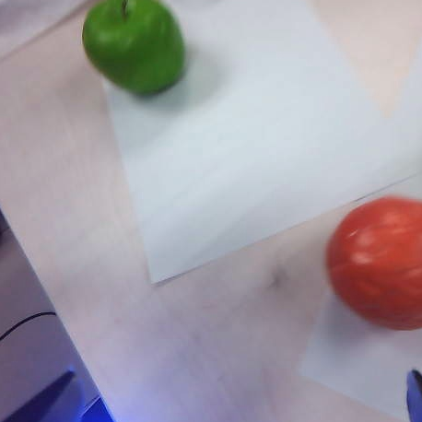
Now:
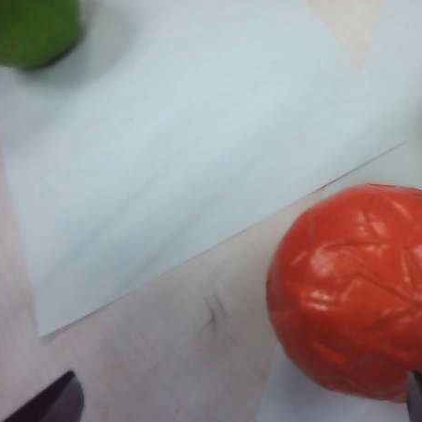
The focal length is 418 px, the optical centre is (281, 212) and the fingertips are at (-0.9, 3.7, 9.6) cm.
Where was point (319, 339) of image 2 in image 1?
[362, 280]
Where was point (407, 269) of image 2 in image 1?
[418, 244]
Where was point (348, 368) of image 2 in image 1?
[380, 297]
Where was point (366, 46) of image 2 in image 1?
[393, 104]
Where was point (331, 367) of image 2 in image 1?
[368, 298]
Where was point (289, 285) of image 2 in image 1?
[344, 250]
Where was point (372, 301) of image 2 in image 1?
[396, 260]
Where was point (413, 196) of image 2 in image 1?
out of view
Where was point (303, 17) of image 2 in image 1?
[349, 76]
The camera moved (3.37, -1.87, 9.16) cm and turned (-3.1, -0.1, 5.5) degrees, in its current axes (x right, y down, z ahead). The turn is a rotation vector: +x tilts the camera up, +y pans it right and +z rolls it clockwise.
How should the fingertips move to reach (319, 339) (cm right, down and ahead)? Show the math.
In image 1: (362, 280)
Lens distortion: small
Corrected for the turn = (362, 280) rotated by (3.1, 0.1, -5.5) degrees = (367, 249)
Disparity in y = 249 - 339 = -90 px
Pixels from centre = 249 - 212 = 37 px
Depth = (focal length · move down - pixels from centre · move ahead) / disparity = (418 · (-1.87) - 37 · 9.16) / (-90) = (-781.66 - 338.92) / (-90) = -1120.58 / (-90) = 12.5 cm
Right of the camera = (x - centre x) · depth / focal length = (319 - 281) · 12.5 / 418 = 1.1 cm
Down from the camera = (y - centre y) · depth / focal length = (339 - 212) · 12.5 / 418 = 3.8 cm
From the fingertips = (right, down, depth) - fingertips = (1.1, 3.8, 12.5) - (-0.9, 3.7, 9.6) = (2.0, 0.1, 2.9) cm
Would closing now pinch that exact spot? no
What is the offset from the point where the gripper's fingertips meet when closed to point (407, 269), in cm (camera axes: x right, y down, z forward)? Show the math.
In image 1: (418, 244)
Lens distortion: small
Corrected for the turn = (418, 244) rotated by (3.1, 0.1, -5.5) degrees = (420, 208)
Disparity in y = 208 - 269 = -61 px
Pixels from centre = 208 - 212 = -4 px
Depth = (focal length · move down - pixels from centre · move ahead) / disparity = (418 · (-1.87) - (-4) · 9.16) / (-61) = (-781.66 - (-36.64)) / (-61) = -745.02 / (-61) = 12.2 cm
Right of the camera = (x - centre x) · depth / focal length = (407 - 281) · 12.2 / 418 = 3.7 cm
Down from the camera = (y - centre y) · depth / focal length = (269 - 212) · 12.2 / 418 = 1.7 cm
From the fingertips = (right, down, depth) - fingertips = (3.7, 1.7, 12.2) - (-0.9, 3.7, 9.6) = (4.6, -2.0, 2.6) cm
Would closing now pinch that exact spot? no
